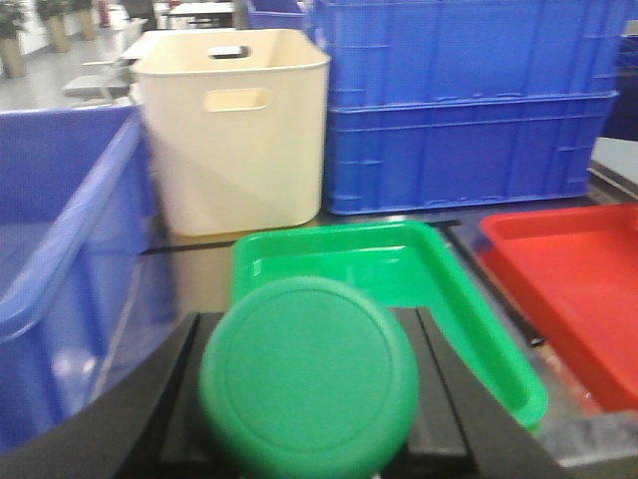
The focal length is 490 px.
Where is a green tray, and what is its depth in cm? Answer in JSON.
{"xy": [399, 261], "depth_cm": 62.0}
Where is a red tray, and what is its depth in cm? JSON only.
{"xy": [568, 274], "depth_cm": 58.5}
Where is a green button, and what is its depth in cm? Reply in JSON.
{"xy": [310, 383], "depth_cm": 7.8}
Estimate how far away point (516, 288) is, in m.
0.55
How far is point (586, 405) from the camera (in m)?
0.42
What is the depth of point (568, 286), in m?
0.56
